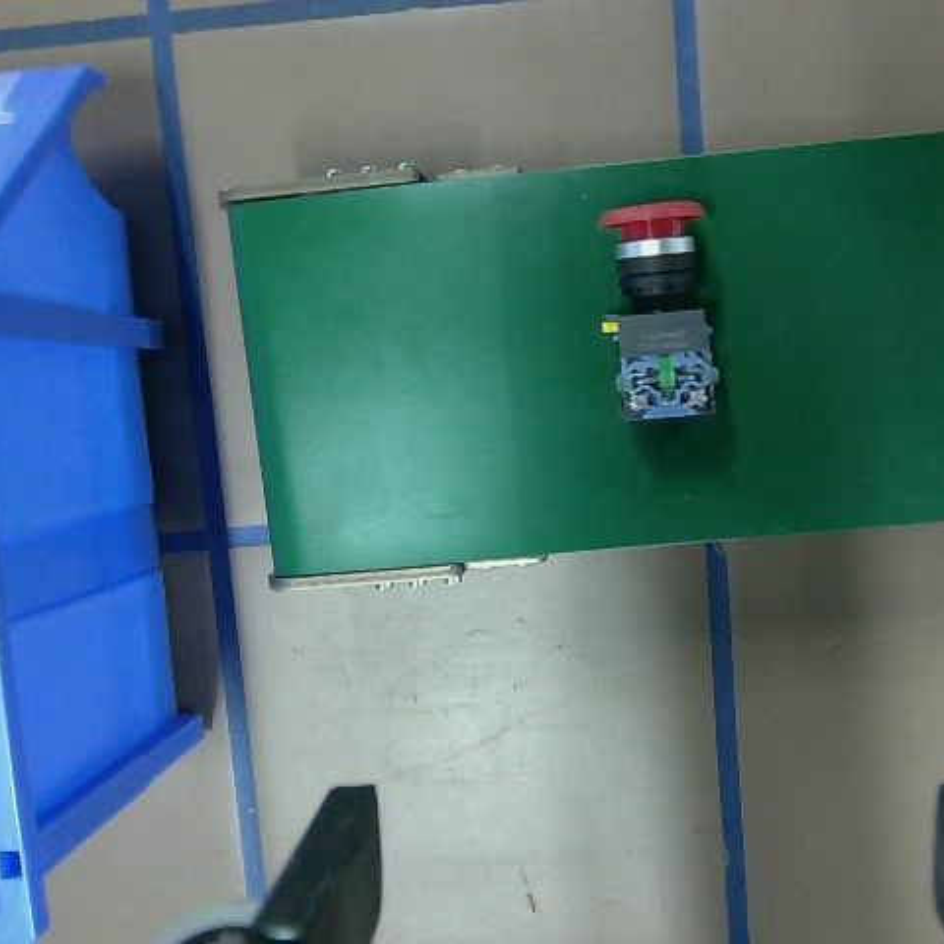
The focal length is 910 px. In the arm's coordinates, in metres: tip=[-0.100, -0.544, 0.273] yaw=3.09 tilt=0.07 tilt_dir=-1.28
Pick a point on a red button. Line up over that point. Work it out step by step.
Red button: pixel (659, 325)
Where the gripper would land: (640, 571)
Gap right in the image ≈ 0.007 m
Gap up in the image ≈ 0.105 m
Image right, in the arm's axes = (cos(yaw), sin(yaw)) = (cos(3.09), sin(3.09)) = (-0.999, 0.052)
Image up, in the arm's axes = (-sin(yaw), cos(yaw)) = (-0.052, -0.999)
Move = gap right · image right + gap up · image up = 0.007 · (-0.999, 0.052) + 0.105 · (-0.052, -0.999) = (-0.012, -0.105) m
New position = tip + move = (-0.100, -0.544) + (-0.012, -0.105) = (-0.112, -0.649) m
Distance to move = √((-0.012)² + (-0.105)²) = 0.106 m
Lined up before the move (within 0.02 m)? 0.106 ≥ 0.02, so no
